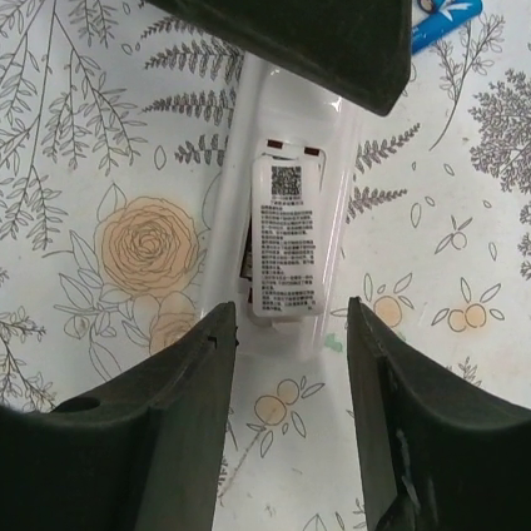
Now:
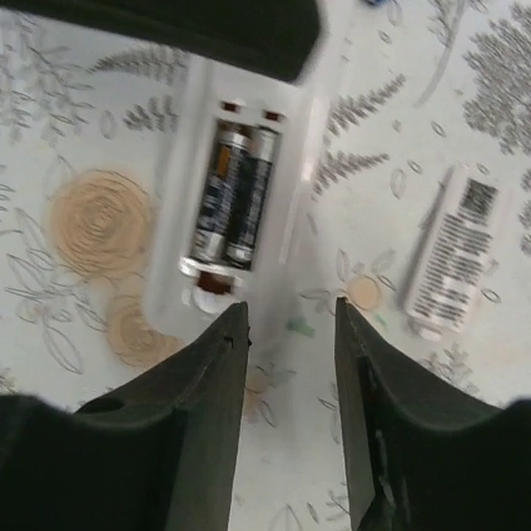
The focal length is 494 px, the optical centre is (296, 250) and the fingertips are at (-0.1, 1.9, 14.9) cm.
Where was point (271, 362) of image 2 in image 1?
[303, 375]
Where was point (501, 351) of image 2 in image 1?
[506, 364]
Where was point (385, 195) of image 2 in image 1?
[404, 225]
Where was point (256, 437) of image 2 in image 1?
[286, 447]
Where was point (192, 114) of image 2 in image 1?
[239, 148]
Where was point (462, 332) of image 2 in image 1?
[472, 347]
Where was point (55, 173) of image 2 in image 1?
[108, 199]
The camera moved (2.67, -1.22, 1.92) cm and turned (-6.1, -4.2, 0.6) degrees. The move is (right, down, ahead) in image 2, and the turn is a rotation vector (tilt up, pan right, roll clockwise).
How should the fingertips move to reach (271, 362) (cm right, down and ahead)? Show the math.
In image 1: (303, 375)
Lens distortion: small
Without the rotation = (303, 375) rotated by (6.1, 4.2, -0.6) degrees = (340, 320)
Disparity in x = 340 - 271 = 69 px
Pixels from centre = 340 - 296 = 44 px
Depth = (focal length * move right - pixels from centre * move ahead) / disparity = (494 * 2.67 - 44 * 1.92) / 69 = (1318.98 - 84.48) / 69 = 1234.5 / 69 = 17.9 cm
Right of the camera = (x - centre x) * depth / focal length = (271 - 296) * 17.9 / 494 = -0.9 cm
Down from the camera = (y - centre y) * depth / focal length = (362 - 250) * 17.9 / 494 = 4.1 cm
Offset = (right, down, depth) - fingertips = (-0.9, 4.1, 17.9) - (-0.1, 1.9, 14.9) = (-0.8, 2.2, 3.0) cm
Would closing now pinch that exact spot? no
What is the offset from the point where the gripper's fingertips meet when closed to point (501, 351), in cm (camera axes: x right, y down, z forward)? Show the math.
In image 1: (506, 364)
Lens distortion: small
Without the rotation = (506, 364) rotated by (6.1, 4.2, -0.6) degrees = (547, 310)
Disparity in x = 547 - 501 = 46 px
Pixels from centre = 547 - 296 = 251 px
Depth = (focal length * move right - pixels from centre * move ahead) / disparity = (494 * 2.67 - 251 * 1.92) / 46 = (1318.98 - 481.92) / 46 = 837.06 / 46 = 18.2 cm
Right of the camera = (x - centre x) * depth / focal length = (501 - 296) * 18.2 / 494 = 7.6 cm
Down from the camera = (y - centre y) * depth / focal length = (351 - 250) * 18.2 / 494 = 3.7 cm
Offset = (right, down, depth) - fingertips = (7.6, 3.7, 18.2) - (-0.1, 1.9, 14.9) = (7.7, 1.8, 3.3) cm
Would closing now pinch that exact spot? no
